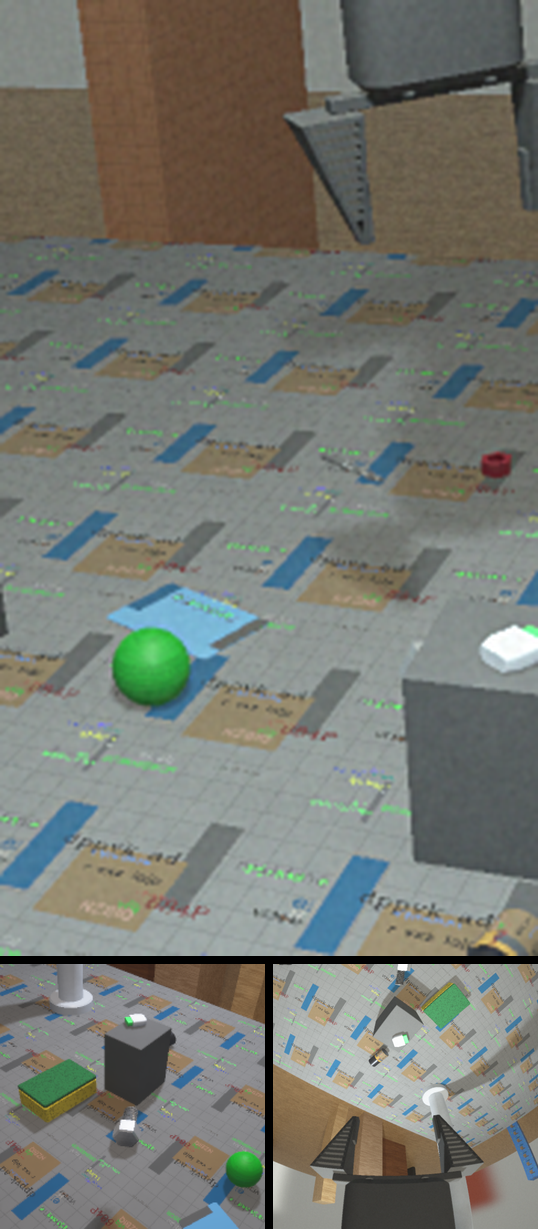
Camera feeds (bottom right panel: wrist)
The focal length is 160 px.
How much more must the gripper move forward for its fingers to be level with the bolt at x=401, y=972 in cm? 27.4 cm.
Say whether the plug at x=400, y=1040 is less than 40 cm from the pincer tips. Answer yes or no. Yes.
Looking at the image, how far left or right of the fingertips is the sponge at x=445, y=1005 in cm? Right 11.3 cm.
